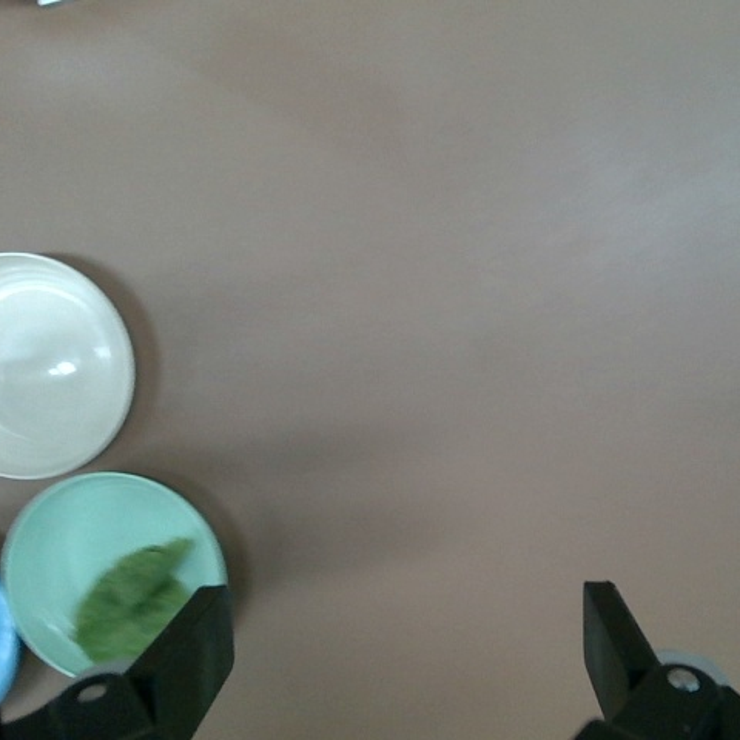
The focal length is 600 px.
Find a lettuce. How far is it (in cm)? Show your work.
Pixel: (128, 598)
Edges: (86, 653), (188, 538)
Span in pixels = sqrt((188 - 86)**2 + (653 - 538)**2) = 154 px
Actual span ~ 13.3 cm
Depth = focal length * actual span / span in pixels = 600 * 13.3 / 154 = 51.8 cm
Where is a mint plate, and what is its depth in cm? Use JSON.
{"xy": [51, 534], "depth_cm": 52.4}
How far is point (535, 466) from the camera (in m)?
0.533
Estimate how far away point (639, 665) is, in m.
0.112
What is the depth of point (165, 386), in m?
0.533
